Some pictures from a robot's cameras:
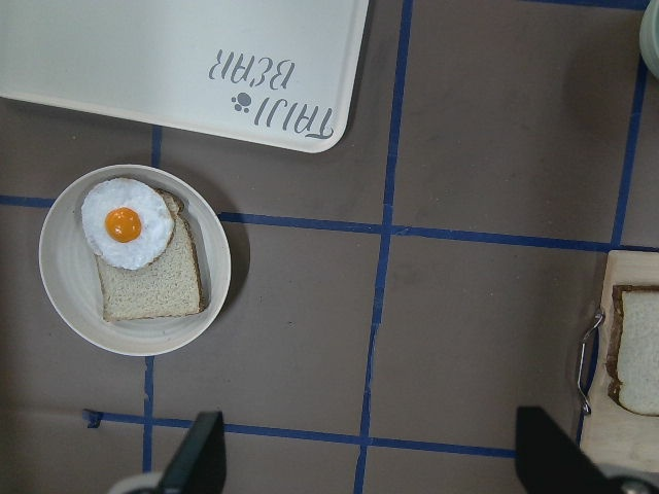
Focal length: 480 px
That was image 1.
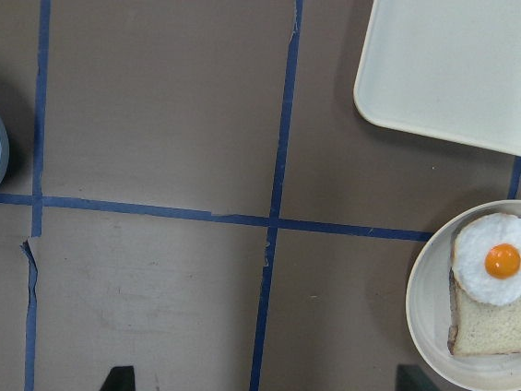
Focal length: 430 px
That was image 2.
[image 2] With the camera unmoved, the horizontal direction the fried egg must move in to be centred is left.
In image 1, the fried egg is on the left.
